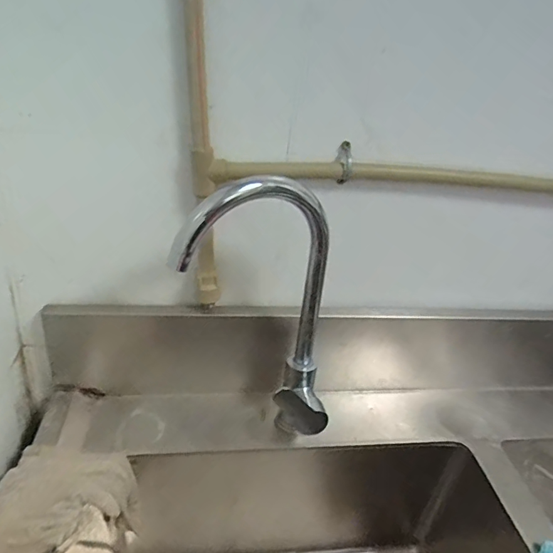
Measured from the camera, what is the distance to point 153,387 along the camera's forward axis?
28.20 inches

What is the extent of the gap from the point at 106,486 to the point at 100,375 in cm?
18.3

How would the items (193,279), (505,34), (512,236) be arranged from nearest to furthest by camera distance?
(505,34) < (193,279) < (512,236)

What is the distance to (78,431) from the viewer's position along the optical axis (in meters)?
0.623

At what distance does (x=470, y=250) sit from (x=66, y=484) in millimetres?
685

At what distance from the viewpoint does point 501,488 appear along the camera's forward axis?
2.054 ft

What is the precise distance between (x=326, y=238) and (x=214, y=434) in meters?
0.361

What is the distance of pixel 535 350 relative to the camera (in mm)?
774

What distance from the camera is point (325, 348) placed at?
0.721m

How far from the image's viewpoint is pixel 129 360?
708mm

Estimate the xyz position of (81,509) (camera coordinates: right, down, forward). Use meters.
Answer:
(-0.220, 0.263, 0.518)

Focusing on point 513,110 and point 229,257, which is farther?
point 229,257

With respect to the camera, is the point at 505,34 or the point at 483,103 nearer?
the point at 505,34

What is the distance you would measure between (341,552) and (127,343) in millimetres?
521

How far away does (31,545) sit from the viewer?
18.36 inches

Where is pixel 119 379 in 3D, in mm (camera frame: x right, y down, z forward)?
(-241, 159, 706)

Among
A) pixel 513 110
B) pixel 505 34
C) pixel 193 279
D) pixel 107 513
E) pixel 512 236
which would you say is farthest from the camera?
pixel 512 236

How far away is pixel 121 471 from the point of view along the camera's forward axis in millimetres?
593

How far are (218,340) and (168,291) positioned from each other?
12.0 cm

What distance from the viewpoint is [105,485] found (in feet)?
1.838

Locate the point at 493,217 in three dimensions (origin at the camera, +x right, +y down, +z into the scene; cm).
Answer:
(32.9, -9.0, 69.6)

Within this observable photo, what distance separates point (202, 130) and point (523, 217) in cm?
48.8
